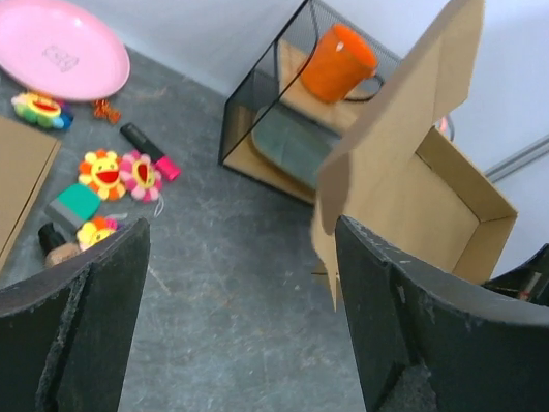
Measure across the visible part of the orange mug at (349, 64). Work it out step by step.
Actual size ≈ 10.8 cm
Edge pixels: (321, 100), (366, 43)
Size in pixels = sqrt((366 - 321)^2 + (100 - 43)^2) = 73 px
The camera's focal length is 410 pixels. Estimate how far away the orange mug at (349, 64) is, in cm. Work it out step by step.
Depth = focal length * actual size / size in pixels = 410 * 10.8 / 73 = 60.7 cm
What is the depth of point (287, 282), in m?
0.607
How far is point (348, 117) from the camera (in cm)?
63.7
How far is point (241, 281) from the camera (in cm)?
56.1
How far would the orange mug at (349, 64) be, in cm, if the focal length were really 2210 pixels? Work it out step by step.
Depth = focal length * actual size / size in pixels = 2210 * 10.8 / 73 = 327.0 cm
